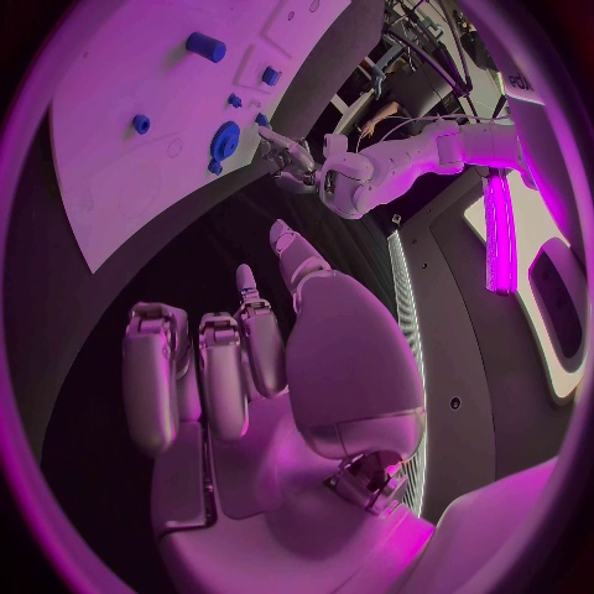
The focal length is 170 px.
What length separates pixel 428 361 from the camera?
117.2cm

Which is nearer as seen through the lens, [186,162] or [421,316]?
[186,162]

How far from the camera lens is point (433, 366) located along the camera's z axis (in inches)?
43.75

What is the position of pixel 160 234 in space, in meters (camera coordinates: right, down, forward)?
(-0.241, -0.091, 0.240)

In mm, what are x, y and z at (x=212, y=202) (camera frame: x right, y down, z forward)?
(-196, -185, 357)

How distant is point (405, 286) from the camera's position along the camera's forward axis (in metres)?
1.869

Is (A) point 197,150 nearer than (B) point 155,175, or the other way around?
(B) point 155,175

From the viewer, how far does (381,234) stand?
8.385 feet

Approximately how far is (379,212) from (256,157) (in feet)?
8.770

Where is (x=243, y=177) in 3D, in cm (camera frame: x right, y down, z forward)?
(-14.1, -27.4, 42.1)

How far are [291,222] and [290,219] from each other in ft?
0.048

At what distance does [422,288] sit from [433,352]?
69.2cm

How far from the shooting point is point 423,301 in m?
1.523

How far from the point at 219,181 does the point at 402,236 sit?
291.7 cm

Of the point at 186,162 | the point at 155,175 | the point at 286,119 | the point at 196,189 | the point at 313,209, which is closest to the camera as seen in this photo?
the point at 155,175

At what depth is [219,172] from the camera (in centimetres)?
25.2

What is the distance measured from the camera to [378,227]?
8.387 ft

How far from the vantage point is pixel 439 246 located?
5.335 ft

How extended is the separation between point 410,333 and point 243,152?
188.8 cm

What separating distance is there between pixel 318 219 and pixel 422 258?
1.657 metres

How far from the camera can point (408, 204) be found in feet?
7.517

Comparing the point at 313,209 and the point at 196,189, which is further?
the point at 313,209

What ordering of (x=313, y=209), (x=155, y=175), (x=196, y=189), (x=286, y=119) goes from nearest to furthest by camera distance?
(x=155, y=175) < (x=196, y=189) < (x=286, y=119) < (x=313, y=209)
